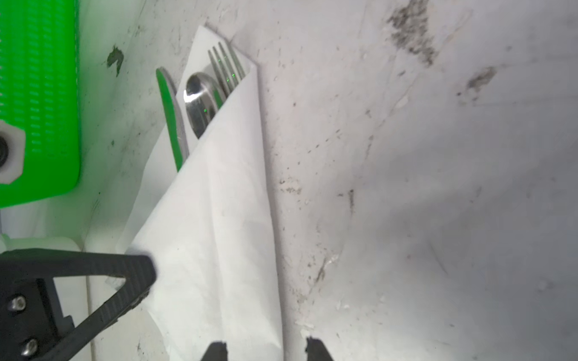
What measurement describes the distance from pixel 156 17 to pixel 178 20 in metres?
0.03

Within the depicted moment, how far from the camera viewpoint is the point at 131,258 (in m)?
0.15

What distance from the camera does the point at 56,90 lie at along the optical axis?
0.27 meters

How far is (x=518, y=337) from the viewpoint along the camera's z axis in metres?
0.10

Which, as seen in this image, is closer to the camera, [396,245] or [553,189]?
[553,189]

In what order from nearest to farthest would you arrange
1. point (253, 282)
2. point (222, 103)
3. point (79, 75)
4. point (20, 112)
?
point (253, 282) → point (222, 103) → point (20, 112) → point (79, 75)

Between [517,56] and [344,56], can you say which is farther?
[344,56]

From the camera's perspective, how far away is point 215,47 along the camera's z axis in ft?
0.60

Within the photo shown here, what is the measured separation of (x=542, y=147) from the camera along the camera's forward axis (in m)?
0.10

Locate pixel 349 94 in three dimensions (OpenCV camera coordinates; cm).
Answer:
(2.7, -3.7, 13.8)

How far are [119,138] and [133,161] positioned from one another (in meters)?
0.03

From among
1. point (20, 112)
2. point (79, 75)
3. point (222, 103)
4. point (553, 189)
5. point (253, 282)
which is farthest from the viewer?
point (79, 75)

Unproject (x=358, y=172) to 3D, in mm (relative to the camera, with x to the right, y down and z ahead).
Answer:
(31, -3, 135)

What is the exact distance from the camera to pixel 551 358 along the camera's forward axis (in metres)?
0.10

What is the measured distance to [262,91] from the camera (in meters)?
0.16

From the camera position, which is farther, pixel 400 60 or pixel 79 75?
pixel 79 75

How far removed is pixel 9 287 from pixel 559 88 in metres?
0.23

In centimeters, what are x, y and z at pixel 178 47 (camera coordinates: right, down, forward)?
(-8.1, -9.1, 20.6)

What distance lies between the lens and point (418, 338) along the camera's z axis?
12.0 cm

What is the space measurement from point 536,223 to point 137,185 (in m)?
0.25

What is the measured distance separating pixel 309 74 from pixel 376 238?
8.2 cm

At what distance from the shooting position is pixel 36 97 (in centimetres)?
25.4

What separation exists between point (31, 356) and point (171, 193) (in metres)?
0.10
